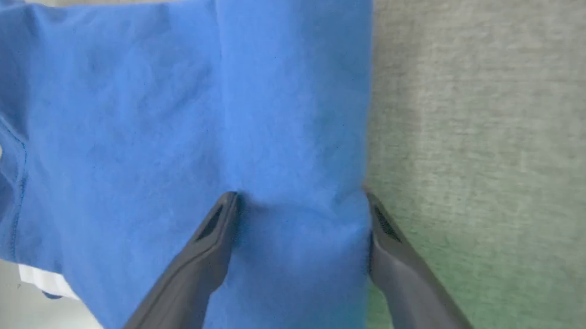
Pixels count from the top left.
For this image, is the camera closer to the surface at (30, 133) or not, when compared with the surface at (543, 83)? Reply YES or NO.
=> NO.
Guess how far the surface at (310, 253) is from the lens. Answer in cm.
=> 8.9 cm.
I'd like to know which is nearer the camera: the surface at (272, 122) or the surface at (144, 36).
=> The surface at (272, 122).
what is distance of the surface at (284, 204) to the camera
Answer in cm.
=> 9.5 cm.
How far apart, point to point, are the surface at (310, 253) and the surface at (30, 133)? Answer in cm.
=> 16.3 cm.
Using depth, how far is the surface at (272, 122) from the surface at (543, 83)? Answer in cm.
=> 7.7 cm.
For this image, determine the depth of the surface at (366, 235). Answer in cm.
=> 8.5 cm.
